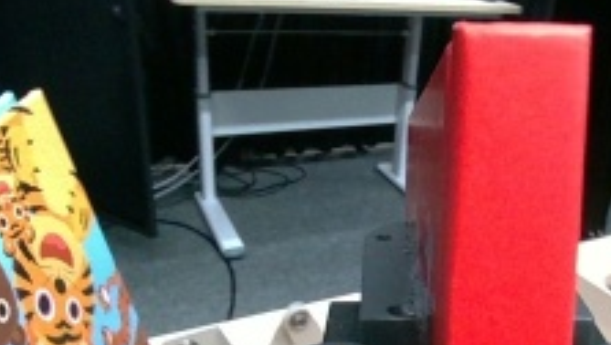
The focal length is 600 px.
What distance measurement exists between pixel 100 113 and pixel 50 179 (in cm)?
158.3

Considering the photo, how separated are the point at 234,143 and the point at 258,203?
0.408 metres

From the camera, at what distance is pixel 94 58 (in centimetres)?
163.4

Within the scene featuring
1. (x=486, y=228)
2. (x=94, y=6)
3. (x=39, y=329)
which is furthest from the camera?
(x=94, y=6)

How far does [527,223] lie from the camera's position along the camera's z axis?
58 mm

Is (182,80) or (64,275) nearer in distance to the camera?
(64,275)

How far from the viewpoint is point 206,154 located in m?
2.015

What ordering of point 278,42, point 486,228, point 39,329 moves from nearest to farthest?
point 486,228, point 39,329, point 278,42

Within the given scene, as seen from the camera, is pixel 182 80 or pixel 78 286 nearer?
pixel 78 286

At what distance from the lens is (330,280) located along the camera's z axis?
173.8cm

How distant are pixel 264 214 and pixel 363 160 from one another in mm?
668

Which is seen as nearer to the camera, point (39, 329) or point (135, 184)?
point (39, 329)

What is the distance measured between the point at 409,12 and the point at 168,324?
108.4 cm

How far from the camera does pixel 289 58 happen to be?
7.421 ft

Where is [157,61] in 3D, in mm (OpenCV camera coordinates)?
(-511, -387, 2262)

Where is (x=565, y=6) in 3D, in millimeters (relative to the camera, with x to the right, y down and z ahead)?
(745, -477, 1657)

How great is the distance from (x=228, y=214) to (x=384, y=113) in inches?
28.86

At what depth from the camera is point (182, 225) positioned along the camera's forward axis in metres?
2.023

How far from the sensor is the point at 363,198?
88.85 inches

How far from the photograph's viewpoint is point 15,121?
17.0 centimetres

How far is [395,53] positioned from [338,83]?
274 millimetres

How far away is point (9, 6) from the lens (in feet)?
5.670

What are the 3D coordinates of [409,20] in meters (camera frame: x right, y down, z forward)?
(0.379, -0.543, 2.159)
